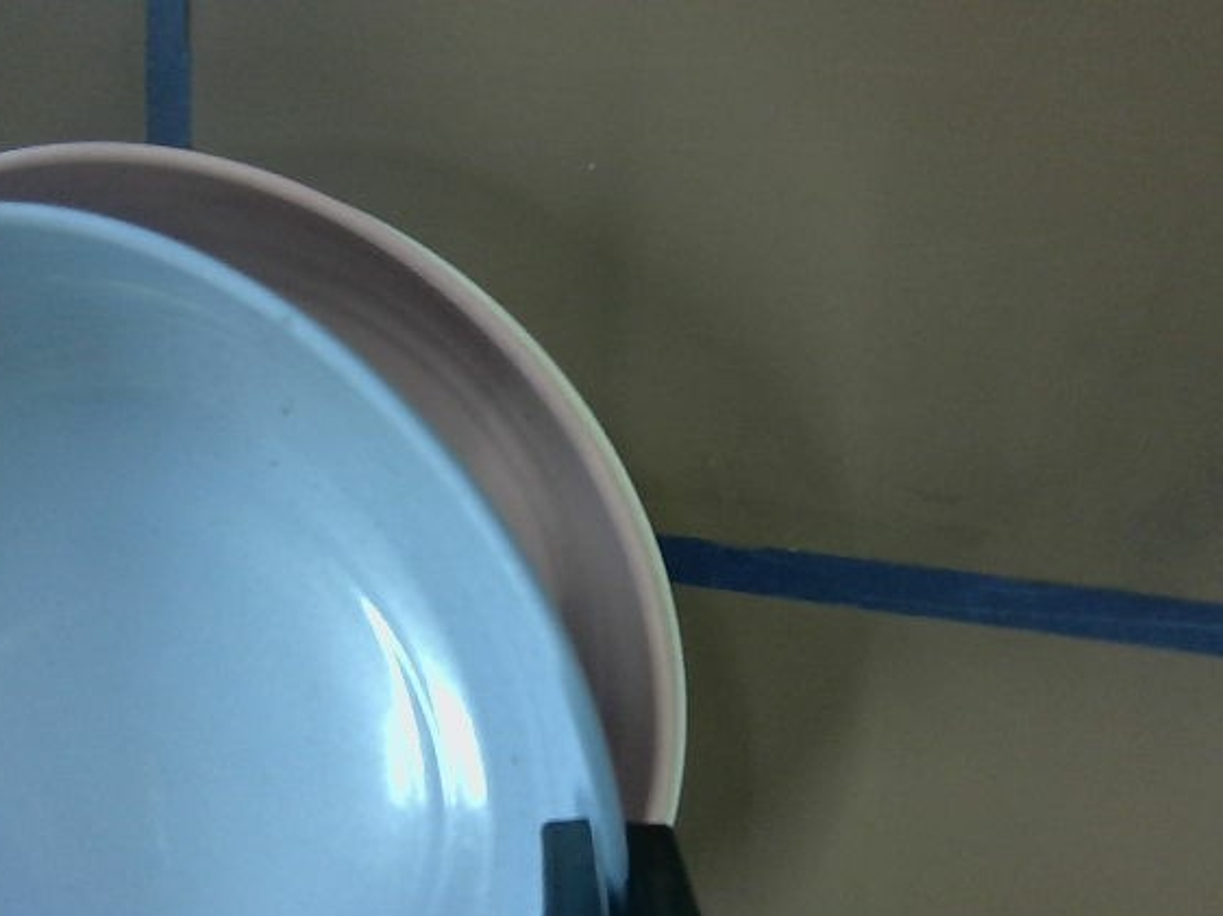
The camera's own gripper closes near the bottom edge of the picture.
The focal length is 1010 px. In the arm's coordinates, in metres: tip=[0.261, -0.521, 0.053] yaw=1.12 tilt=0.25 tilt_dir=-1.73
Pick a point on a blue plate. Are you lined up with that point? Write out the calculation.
Blue plate: at (214, 723)
Going straight down, the gripper lands at: (640, 793)
Gap right in the picture: about -0.083 m
Gap up in the picture: about 0.013 m
Picture right, in the arm's axes = (cos(yaw), sin(yaw)) = (cos(1.12), sin(1.12)) = (0.436, 0.900)
Picture up, in the arm's axes = (-sin(yaw), cos(yaw)) = (-0.900, 0.436)
Move = gap right * picture right + gap up * picture up = -0.083 * (0.436, 0.900) + 0.013 * (-0.900, 0.436) = (-0.048, -0.069) m
New position = tip + move = (0.261, -0.521) + (-0.048, -0.069) = (0.213, -0.590) m
Distance to move = sqrt((-0.048)^2 + (-0.069)^2) = 0.084 m
Lined up (within 0.02 m)? 0.084 >= 0.02, so no
